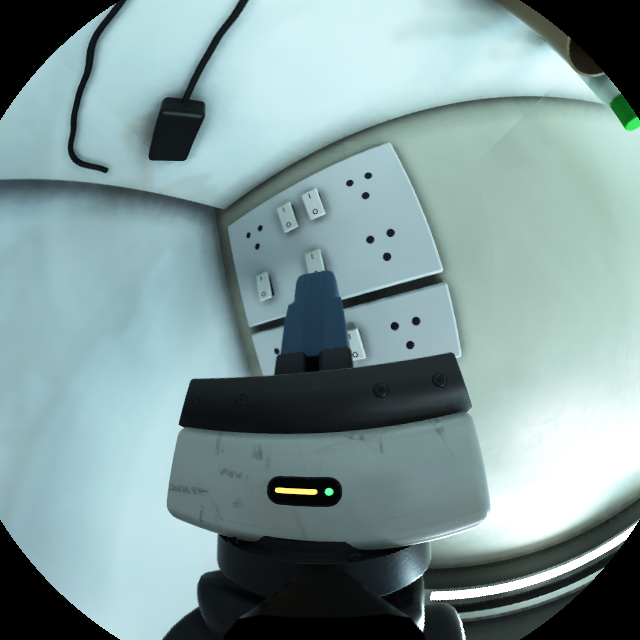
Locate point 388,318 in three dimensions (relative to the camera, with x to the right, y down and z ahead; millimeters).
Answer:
(68, -1, 219)

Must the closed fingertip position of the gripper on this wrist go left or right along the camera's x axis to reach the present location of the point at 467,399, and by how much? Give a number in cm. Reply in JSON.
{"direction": "right", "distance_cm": 4.0}

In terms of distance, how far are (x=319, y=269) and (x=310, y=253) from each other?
0.022 metres

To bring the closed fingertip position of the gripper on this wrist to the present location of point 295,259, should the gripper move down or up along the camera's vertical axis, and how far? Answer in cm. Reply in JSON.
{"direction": "up", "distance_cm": 5.7}

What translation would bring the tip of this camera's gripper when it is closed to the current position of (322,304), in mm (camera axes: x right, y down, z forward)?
(0, 6, -33)

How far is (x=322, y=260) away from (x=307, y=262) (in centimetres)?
1.8

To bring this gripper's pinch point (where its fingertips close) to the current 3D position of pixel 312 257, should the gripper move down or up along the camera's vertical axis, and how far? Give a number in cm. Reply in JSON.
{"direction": "up", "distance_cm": 5.4}

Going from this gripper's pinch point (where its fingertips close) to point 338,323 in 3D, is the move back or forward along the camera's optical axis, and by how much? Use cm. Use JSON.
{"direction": "back", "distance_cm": 4.2}

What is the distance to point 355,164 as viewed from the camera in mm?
208

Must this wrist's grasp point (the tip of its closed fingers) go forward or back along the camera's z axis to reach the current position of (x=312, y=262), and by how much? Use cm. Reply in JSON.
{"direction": "forward", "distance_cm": 10.8}

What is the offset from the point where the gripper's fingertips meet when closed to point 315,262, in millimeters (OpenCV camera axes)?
(-6, -49, 106)

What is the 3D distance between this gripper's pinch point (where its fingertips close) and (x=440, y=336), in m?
0.136

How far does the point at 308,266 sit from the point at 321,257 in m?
0.018

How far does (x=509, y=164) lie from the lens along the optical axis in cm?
14.1

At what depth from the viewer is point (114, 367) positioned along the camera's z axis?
6.24 inches

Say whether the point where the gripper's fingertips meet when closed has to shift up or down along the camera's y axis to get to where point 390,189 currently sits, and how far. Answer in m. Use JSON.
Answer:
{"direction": "up", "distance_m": 0.120}

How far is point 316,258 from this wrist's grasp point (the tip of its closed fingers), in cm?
11.8

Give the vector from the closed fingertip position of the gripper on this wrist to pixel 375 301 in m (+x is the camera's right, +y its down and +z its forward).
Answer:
(0.055, -0.006, 0.092)

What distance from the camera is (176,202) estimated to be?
257 mm

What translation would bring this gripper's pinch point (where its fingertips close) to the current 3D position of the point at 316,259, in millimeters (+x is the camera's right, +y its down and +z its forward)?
(-5, -52, 106)
